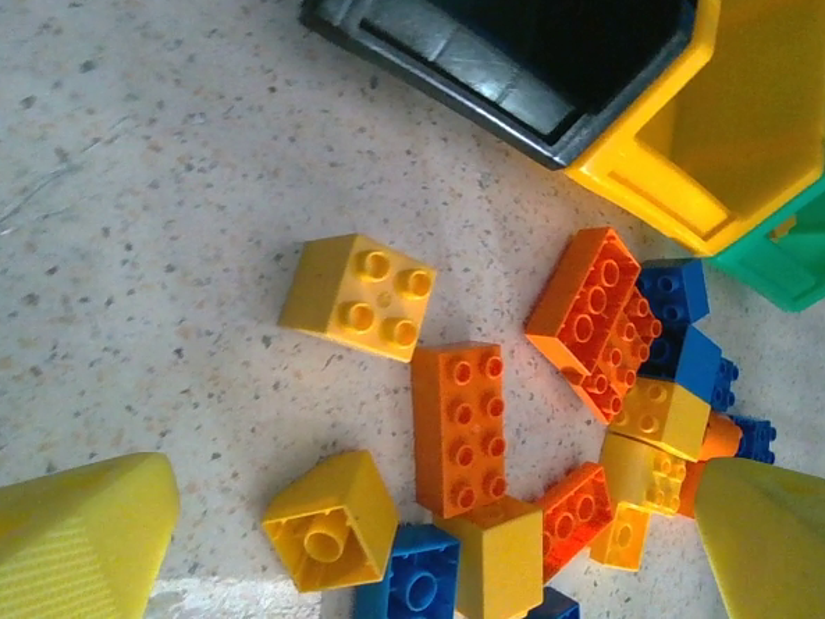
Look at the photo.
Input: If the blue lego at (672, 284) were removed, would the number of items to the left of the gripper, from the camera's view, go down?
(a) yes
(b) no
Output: b
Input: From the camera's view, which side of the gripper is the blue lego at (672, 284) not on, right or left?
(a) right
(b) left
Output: b
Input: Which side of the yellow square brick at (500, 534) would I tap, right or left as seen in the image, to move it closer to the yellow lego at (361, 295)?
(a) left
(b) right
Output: b
